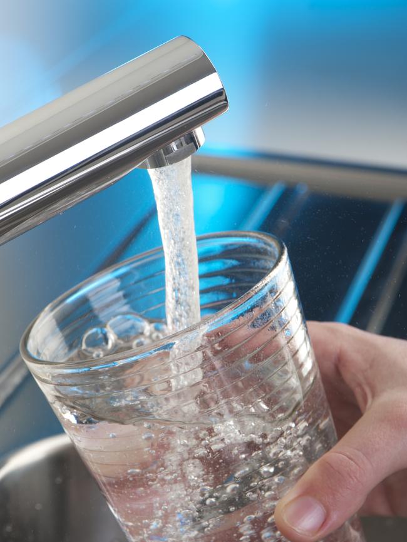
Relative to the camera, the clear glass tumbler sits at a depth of 0.338 metres.
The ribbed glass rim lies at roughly 0.330 metres from the camera.
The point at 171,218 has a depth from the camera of 0.352 metres.
